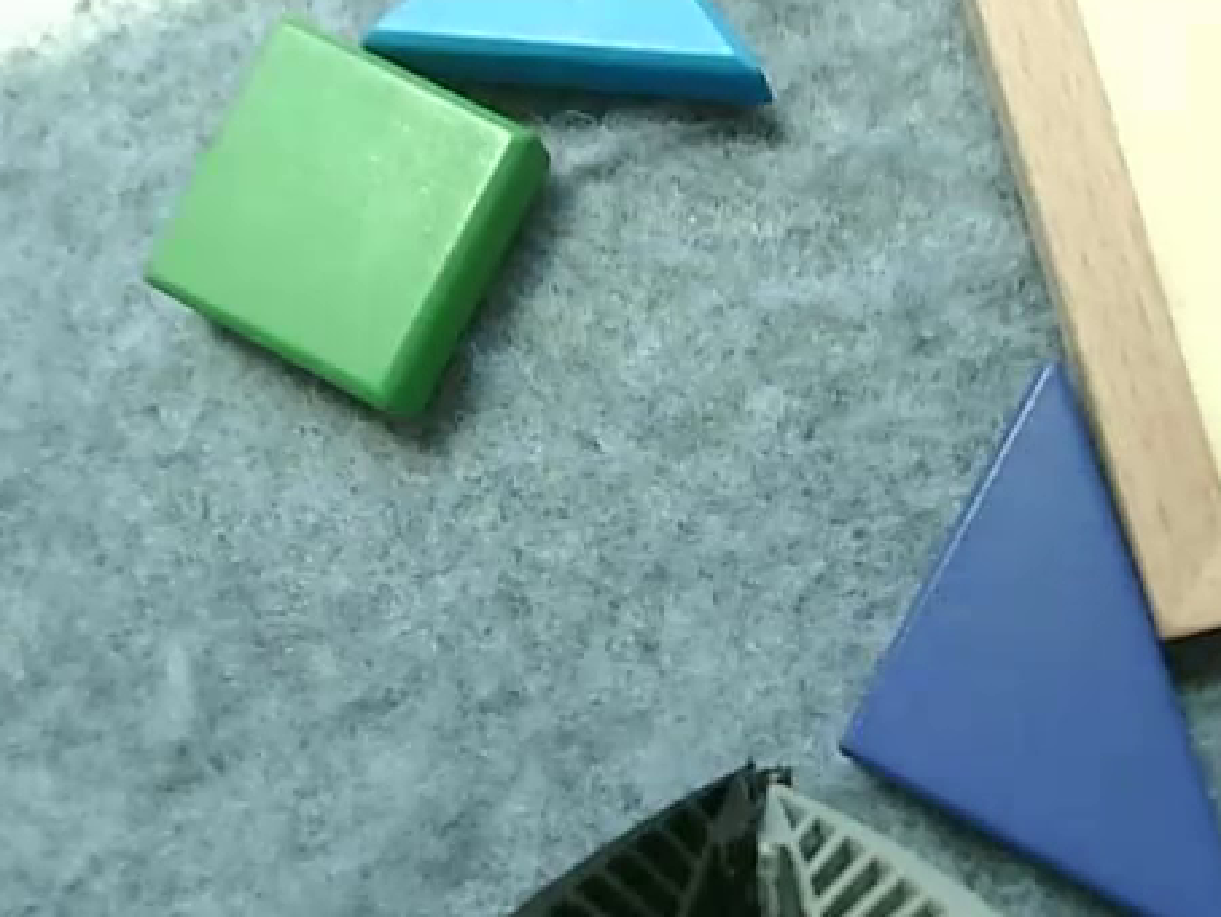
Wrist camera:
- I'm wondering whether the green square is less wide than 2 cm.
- No
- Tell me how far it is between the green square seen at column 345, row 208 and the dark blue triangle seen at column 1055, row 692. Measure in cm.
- 9 cm
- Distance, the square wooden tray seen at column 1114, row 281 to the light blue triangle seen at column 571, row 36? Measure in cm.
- 7 cm
